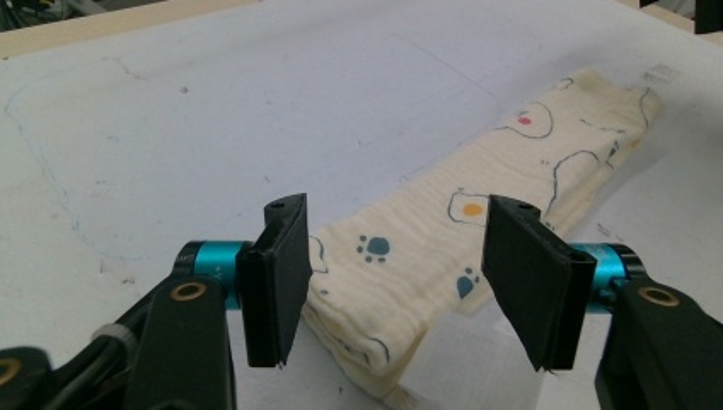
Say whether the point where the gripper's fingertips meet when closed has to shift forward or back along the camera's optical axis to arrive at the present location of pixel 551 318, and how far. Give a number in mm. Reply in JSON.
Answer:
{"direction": "back", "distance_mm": 42}

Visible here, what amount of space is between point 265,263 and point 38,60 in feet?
0.970

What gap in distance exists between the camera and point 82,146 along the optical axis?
212 mm

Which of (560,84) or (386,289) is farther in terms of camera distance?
(560,84)

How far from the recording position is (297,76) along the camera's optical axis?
11.06 inches

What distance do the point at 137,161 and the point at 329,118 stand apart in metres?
0.120

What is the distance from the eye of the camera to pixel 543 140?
0.236 m

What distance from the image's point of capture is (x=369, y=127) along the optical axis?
0.253m

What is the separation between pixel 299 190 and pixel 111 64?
0.583 ft

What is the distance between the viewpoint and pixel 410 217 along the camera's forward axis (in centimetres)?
18.4

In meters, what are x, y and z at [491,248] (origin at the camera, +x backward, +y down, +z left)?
(-0.096, 0.011, -0.034)

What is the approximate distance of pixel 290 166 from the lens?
0.728ft

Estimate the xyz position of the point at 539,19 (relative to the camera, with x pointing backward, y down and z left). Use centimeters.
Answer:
(-40.6, -20.4, -19.6)

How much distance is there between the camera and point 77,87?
242mm

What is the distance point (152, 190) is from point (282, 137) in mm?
81

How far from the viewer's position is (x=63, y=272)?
165 mm

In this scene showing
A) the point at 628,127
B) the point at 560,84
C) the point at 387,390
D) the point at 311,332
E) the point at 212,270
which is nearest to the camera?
the point at 212,270

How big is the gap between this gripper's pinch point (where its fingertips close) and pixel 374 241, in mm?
60

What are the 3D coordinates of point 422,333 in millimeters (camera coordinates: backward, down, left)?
(-139, 48, -23)

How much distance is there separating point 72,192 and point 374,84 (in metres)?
0.205

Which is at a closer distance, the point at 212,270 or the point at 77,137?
the point at 212,270

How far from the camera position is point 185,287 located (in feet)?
0.226

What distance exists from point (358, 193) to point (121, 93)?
0.572 ft

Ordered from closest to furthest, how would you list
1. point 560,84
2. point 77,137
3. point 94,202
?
point 94,202
point 77,137
point 560,84

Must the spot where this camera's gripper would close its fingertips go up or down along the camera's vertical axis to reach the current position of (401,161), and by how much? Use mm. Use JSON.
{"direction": "up", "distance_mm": 35}

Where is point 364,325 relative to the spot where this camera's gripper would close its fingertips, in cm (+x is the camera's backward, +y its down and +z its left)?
(-2.2, 3.7, 0.9)

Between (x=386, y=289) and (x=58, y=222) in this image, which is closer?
(x=386, y=289)
